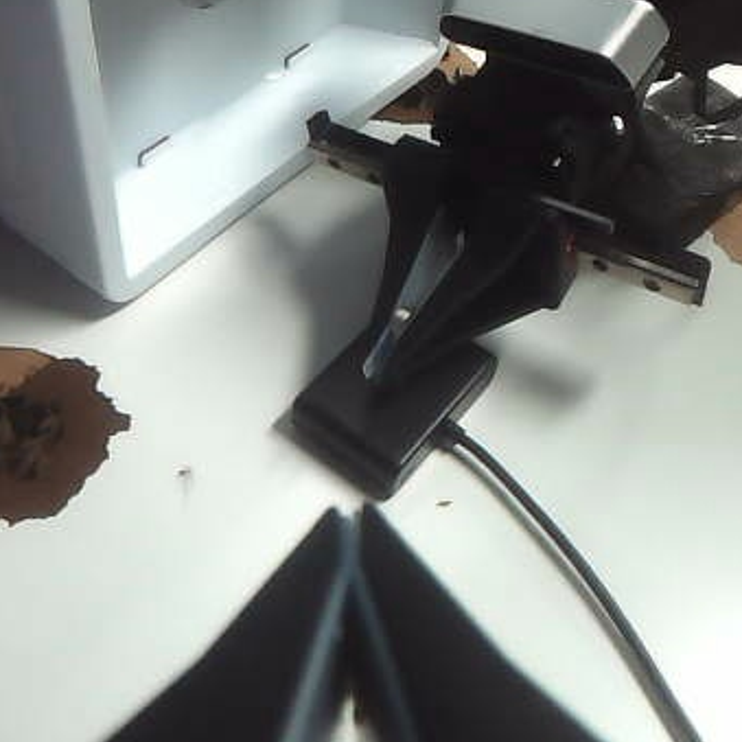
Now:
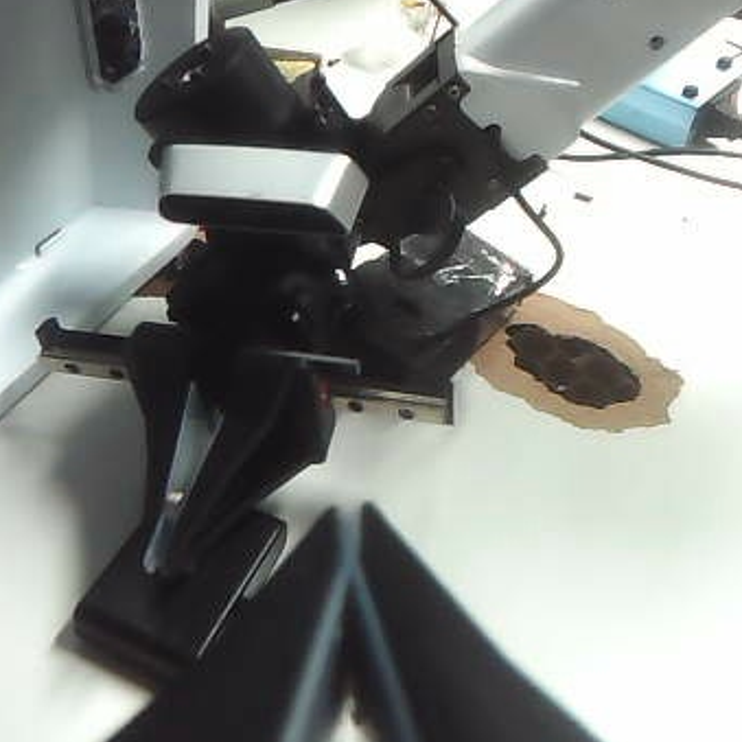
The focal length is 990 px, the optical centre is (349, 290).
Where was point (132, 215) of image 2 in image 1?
[379, 39]
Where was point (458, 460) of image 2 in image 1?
[686, 333]
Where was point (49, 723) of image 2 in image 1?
[261, 494]
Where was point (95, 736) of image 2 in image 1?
[300, 513]
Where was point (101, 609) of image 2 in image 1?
[318, 404]
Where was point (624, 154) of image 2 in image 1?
out of view
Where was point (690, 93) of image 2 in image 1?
out of view
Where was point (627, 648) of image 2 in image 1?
out of view
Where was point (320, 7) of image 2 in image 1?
out of view
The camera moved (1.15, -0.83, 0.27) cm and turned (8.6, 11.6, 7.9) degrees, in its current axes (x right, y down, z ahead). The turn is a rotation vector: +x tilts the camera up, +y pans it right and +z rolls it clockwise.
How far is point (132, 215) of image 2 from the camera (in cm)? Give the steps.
Match in image 1: (379, 39)
Lens distortion: small
With the camera's turn undone = (379, 39) rotated by (-8.6, -11.6, -7.9) degrees = (154, 202)
Disparity in x = 154 - 132 = 22 px
Pixels from centre = 154 - 349 = -195 px
Depth = (focal length × move right - pixels from centre × move ahead) / disparity = (990 × 1.15 - (-195) × 0.27) / 22 = (1138.5 - (-52.65)) / 22 = 1191.15 / 22 = 54.1 cm
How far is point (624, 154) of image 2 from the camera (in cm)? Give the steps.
Match in image 1: out of view, so can't triangulate
Estimated depth ≈ 66.5 cm
